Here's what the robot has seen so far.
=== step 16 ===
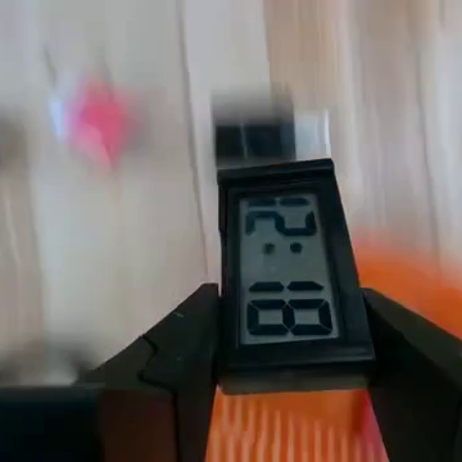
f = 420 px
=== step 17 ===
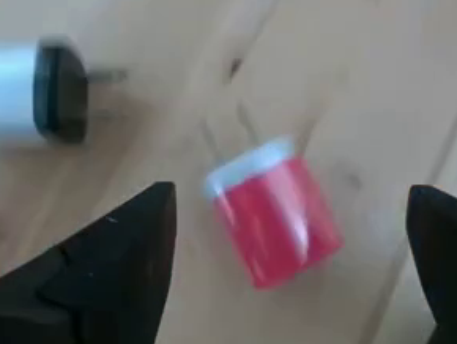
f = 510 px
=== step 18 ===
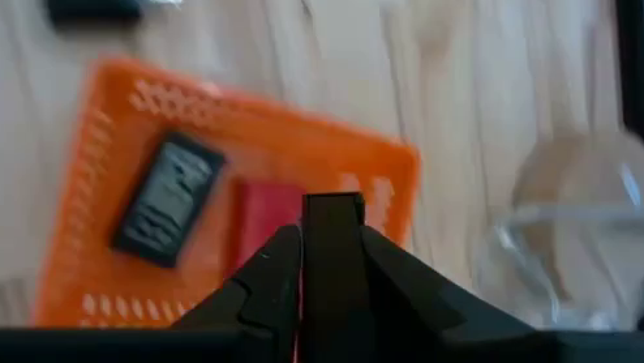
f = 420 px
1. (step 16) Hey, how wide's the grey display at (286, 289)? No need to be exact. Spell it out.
Thirty-one millimetres.
